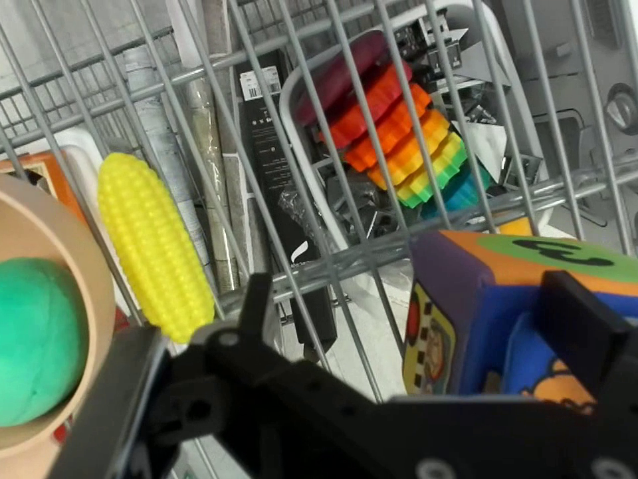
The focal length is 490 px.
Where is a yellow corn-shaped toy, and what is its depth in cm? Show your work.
Pixel: (152, 243)
Endpoints: (119, 261), (187, 231)
Size in pixels = sqrt((187 - 119)**2 + (261 - 231)**2) = 74 px
Physical size ~ 3.1 cm
Distance from the camera = focal length * physical size / size in pixels = 490 * 3.1 / 74 = 20.5 cm
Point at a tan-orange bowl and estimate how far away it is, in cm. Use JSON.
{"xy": [52, 225], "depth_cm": 18.1}
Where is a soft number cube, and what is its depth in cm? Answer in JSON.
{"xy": [462, 299], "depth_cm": 17.4}
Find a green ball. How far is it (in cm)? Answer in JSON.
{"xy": [6, 342], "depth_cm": 18.1}
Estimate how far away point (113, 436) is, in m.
0.083
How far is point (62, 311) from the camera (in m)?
0.194
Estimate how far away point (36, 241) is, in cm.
21.8
